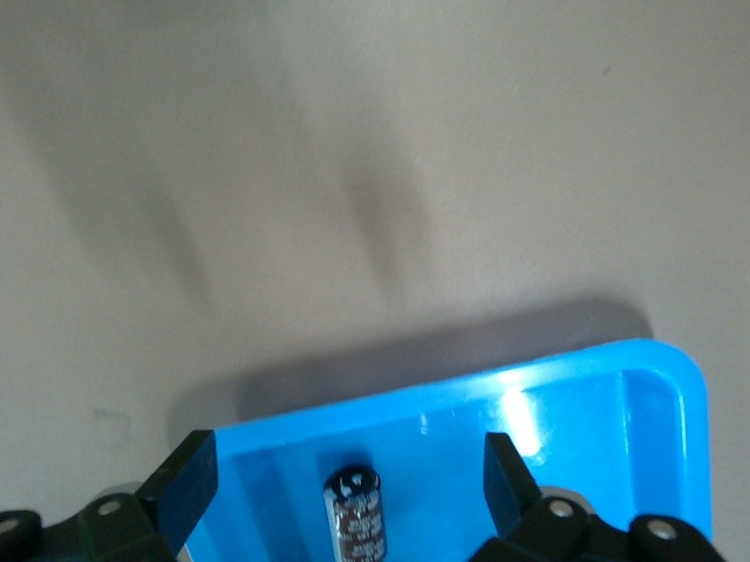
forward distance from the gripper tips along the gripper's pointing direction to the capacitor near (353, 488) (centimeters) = 6.4
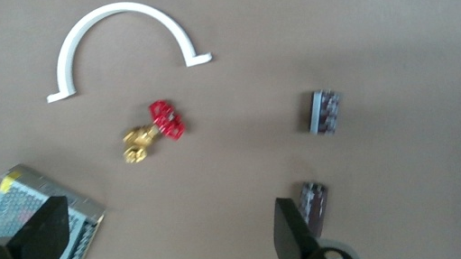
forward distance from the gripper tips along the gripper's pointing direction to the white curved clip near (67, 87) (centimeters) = 26.0
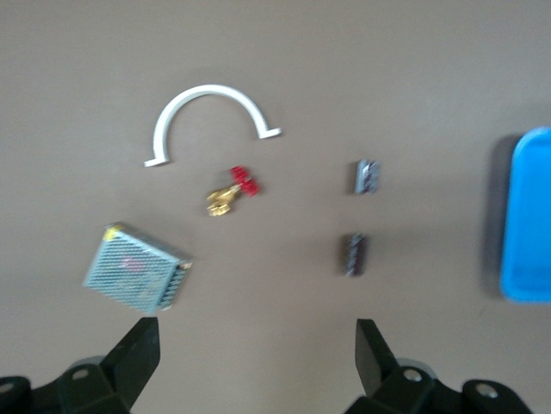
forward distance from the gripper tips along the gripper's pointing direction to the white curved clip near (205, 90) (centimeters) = 33.6
